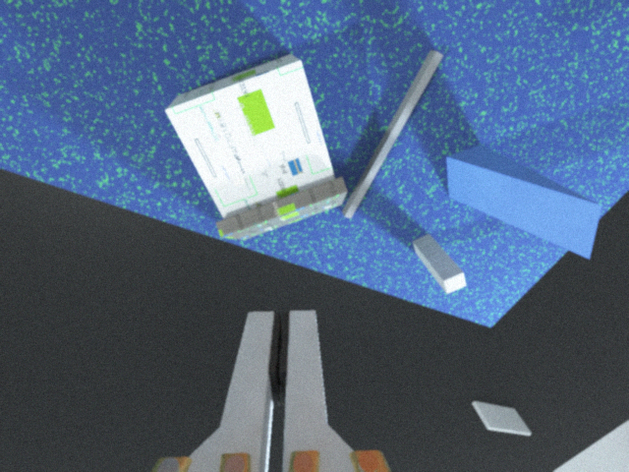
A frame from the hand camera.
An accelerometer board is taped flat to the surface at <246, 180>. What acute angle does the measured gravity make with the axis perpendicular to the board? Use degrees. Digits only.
0
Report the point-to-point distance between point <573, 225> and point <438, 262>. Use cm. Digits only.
14
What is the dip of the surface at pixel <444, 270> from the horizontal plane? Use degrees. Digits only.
90
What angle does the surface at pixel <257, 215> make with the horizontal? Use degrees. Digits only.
36
